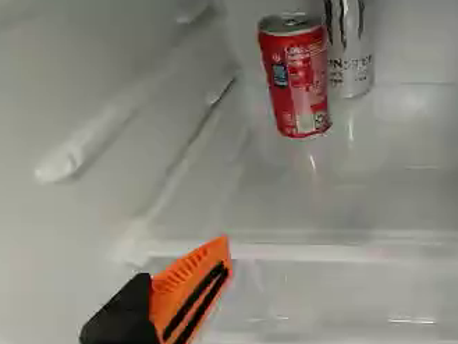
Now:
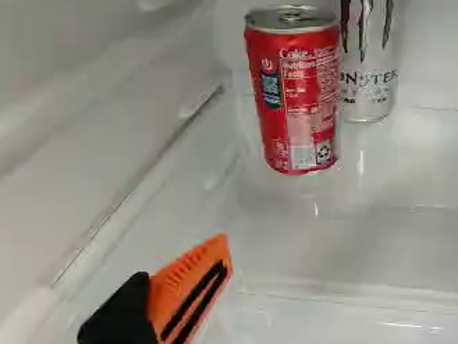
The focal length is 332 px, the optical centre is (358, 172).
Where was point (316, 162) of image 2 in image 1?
[315, 127]
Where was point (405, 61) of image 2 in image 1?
[379, 48]
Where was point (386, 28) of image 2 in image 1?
[360, 25]
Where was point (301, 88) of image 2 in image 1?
[301, 73]
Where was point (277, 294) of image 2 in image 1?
[292, 242]
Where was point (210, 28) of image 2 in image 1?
[224, 31]
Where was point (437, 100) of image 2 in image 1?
[409, 77]
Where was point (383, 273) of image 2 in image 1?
[376, 221]
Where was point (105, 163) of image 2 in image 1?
[165, 137]
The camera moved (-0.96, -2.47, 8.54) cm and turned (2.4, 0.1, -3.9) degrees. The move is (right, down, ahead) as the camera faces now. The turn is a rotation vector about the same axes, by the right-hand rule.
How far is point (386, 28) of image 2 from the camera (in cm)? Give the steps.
Match in image 1: (360, 25)
Lens distortion: small
Without the rotation = (360, 25) rotated by (-2.4, -0.1, 3.9) degrees = (369, 42)
Disparity in x = 369 - 386 = -17 px
Pixels from centre = 369 - 358 = 11 px
Depth = (focal length · move right - pixels from centre · move ahead) / disparity = (332 · (-0.96) - 11 · 8.54) / (-17) = (-318.72 - 93.94) / (-17) = -412.66 / (-17) = 24.3 cm
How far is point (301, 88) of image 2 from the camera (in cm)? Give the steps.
Match in image 1: (301, 73)
Lens distortion: small
Without the rotation = (301, 73) rotated by (-2.4, -0.1, 3.9) degrees = (307, 84)
Disparity in x = 307 - 301 = 6 px, too small to triangulate
Estimated depth ≈ 19.4 cm
